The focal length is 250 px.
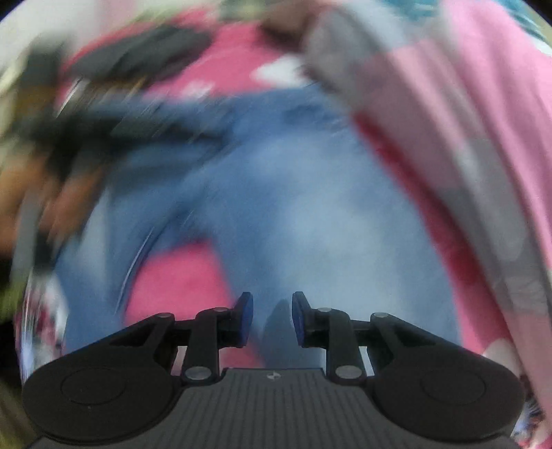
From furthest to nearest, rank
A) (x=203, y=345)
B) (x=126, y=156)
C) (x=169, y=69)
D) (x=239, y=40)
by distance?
(x=239, y=40) > (x=169, y=69) > (x=126, y=156) > (x=203, y=345)

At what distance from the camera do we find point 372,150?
30.5cm

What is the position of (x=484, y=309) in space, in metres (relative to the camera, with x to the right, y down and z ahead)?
(0.248, 0.085, 0.217)

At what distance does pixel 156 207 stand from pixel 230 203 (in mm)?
64

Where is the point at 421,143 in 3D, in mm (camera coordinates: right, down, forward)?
(178, -112, 258)

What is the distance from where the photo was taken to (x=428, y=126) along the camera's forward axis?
23.4 cm

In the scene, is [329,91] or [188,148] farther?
[329,91]

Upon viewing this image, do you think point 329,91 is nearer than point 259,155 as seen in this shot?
No

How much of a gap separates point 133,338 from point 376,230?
22.0cm

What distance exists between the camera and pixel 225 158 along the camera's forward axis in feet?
0.81

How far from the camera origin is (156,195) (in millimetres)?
209

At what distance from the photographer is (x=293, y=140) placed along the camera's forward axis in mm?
281

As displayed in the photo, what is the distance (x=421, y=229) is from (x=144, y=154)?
29.8 cm

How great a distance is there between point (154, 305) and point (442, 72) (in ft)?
1.19

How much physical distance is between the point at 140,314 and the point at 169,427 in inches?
5.85

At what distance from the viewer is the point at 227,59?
41.7 centimetres

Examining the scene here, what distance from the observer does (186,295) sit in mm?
179

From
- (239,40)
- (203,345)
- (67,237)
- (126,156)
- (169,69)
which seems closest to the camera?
(203,345)

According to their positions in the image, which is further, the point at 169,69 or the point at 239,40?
the point at 239,40

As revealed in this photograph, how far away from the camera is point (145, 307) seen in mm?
169

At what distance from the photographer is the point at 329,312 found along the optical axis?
98mm

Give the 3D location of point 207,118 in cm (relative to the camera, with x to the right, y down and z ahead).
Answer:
(-7.7, -13.8, 27.2)

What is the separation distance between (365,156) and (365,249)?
0.448 ft
